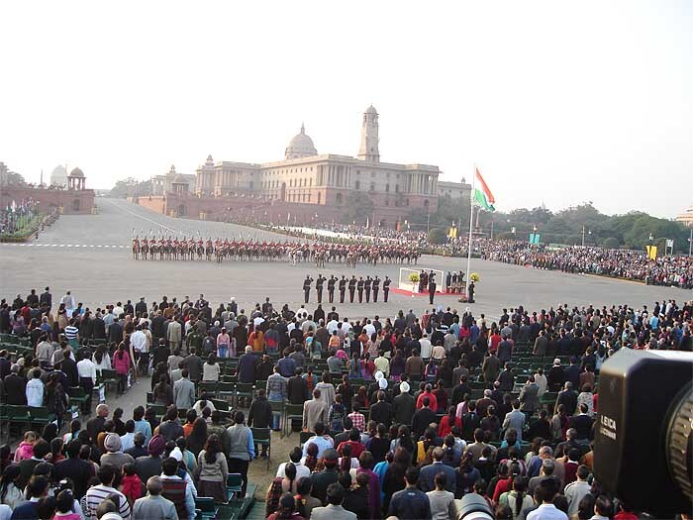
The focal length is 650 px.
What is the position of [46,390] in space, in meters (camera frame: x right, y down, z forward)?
(-4.88, 2.12, 10.54)

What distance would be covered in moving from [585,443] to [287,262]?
1614 inches

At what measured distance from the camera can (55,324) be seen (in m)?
15.7

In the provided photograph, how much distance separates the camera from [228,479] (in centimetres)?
816

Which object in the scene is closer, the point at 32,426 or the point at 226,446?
the point at 226,446

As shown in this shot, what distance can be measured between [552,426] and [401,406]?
2403mm

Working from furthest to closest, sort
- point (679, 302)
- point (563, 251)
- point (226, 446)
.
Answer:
1. point (563, 251)
2. point (679, 302)
3. point (226, 446)

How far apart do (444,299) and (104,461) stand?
90.1 feet

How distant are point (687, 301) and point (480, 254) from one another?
105 ft

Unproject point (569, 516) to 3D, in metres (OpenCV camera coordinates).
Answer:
(2.25, 2.59, 6.55)

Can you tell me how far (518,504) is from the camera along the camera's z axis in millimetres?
6668

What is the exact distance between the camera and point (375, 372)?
1326 centimetres

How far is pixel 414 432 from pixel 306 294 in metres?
18.4

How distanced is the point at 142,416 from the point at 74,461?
171 centimetres

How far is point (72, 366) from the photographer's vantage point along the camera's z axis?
459 inches

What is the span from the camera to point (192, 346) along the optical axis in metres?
15.4

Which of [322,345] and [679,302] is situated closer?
[322,345]

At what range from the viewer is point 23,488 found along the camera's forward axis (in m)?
6.67

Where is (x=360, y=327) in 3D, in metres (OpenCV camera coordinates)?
(0.38, 1.80, 17.33)

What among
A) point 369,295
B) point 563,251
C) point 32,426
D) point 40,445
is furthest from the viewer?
point 563,251

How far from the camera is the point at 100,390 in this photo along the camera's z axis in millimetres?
12523

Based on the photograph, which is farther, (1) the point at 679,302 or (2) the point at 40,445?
(1) the point at 679,302

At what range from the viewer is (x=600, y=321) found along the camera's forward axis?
23.7 m
